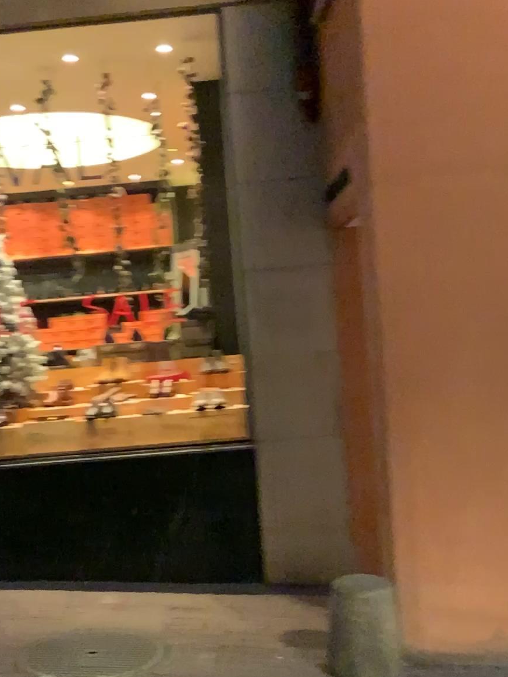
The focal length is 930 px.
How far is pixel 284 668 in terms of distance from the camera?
4041 millimetres

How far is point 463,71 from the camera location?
4247 mm

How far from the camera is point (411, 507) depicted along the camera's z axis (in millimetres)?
4231

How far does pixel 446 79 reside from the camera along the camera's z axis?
13.9 feet

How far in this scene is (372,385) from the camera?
14.0ft

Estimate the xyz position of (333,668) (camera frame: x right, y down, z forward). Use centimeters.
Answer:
(35, 147, 404)

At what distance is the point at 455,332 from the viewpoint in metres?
4.22

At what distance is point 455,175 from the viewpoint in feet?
13.9

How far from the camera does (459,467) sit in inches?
166

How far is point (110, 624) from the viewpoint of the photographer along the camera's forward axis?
461 centimetres
